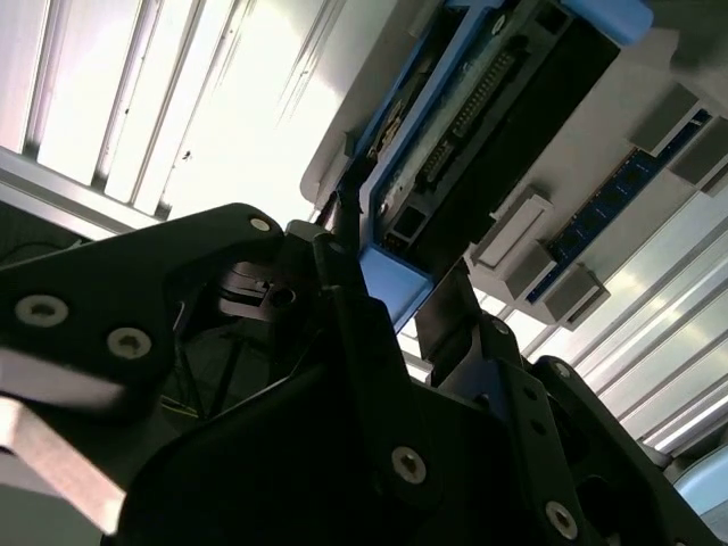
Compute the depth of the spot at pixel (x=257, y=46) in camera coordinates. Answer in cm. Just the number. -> 23.5
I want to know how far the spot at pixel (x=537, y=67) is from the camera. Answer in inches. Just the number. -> 3.7
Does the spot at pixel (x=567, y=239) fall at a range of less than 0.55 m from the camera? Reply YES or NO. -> YES
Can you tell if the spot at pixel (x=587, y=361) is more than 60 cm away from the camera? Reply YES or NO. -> NO
